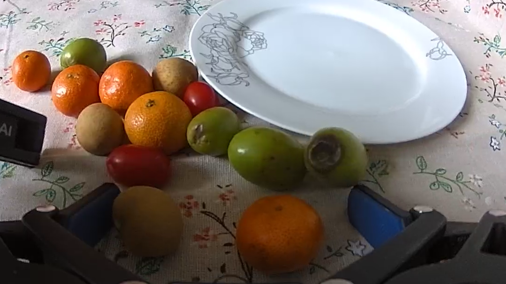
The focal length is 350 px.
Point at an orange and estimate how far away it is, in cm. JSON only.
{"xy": [279, 233], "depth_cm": 11.8}
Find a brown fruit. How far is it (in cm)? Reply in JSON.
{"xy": [148, 219], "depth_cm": 12.3}
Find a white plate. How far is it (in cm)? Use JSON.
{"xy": [332, 73], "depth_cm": 23.1}
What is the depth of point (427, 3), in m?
0.341
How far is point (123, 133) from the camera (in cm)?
17.4
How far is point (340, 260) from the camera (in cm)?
13.2
